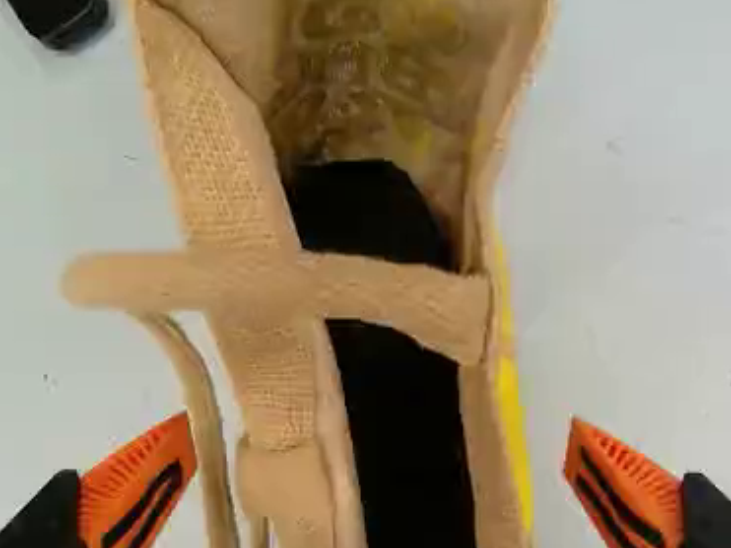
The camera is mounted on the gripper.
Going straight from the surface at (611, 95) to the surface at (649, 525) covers 0.396 metres.
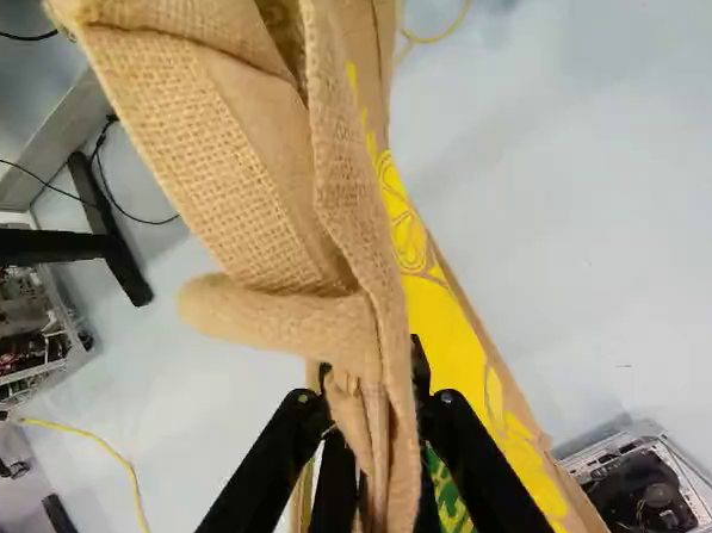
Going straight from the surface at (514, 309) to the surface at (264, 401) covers 0.798 metres.
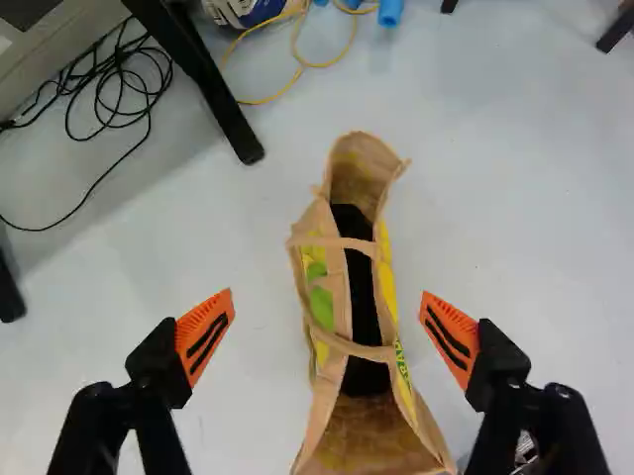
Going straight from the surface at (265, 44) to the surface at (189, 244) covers 0.606 metres.
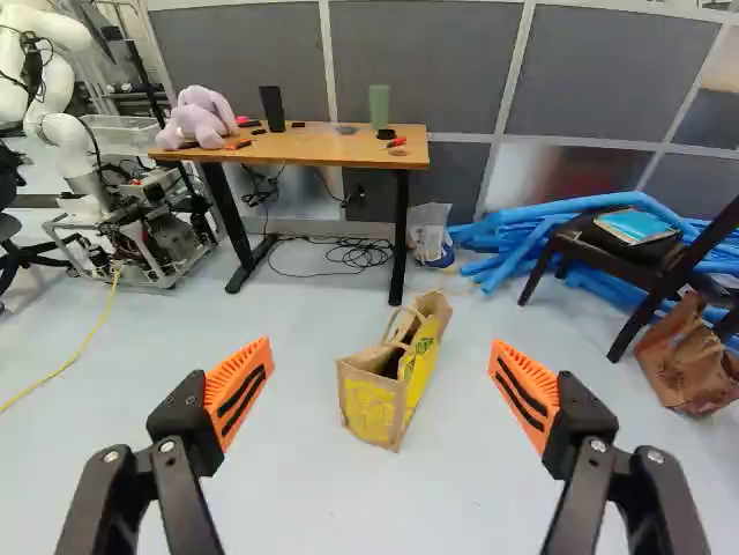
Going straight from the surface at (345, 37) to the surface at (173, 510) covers 1.568 metres.
